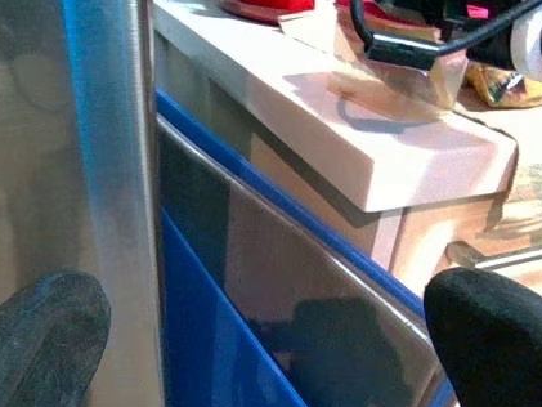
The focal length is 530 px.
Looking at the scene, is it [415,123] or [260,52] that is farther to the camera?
[260,52]

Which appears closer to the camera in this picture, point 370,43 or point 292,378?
point 370,43

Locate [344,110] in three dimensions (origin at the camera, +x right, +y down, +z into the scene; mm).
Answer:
(49, -63, 371)

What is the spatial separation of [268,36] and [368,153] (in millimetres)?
298

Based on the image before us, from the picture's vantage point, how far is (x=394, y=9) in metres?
0.32

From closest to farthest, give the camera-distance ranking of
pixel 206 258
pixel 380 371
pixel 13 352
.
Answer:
pixel 13 352, pixel 380 371, pixel 206 258

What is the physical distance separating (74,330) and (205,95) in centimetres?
51.3

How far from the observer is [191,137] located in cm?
52.0

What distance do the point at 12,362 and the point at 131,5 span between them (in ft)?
0.46

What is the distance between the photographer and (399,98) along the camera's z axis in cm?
36.9

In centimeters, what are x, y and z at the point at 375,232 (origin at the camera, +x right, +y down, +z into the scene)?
(6.7, 2.0, 35.2)

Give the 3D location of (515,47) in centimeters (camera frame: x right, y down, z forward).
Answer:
(11.6, -7.4, 26.8)

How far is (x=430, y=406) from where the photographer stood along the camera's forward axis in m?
0.30

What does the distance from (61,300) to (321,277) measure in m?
0.29

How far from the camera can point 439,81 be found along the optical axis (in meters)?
0.36

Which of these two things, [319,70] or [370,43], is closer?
[370,43]

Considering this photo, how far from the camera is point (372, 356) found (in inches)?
12.68

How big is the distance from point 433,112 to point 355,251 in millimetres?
108

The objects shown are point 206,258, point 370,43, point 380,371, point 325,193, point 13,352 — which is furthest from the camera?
point 206,258

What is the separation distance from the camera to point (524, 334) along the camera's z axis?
75mm

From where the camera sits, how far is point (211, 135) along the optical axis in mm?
499

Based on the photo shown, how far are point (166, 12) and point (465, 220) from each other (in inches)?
18.43

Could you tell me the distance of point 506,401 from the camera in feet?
0.26
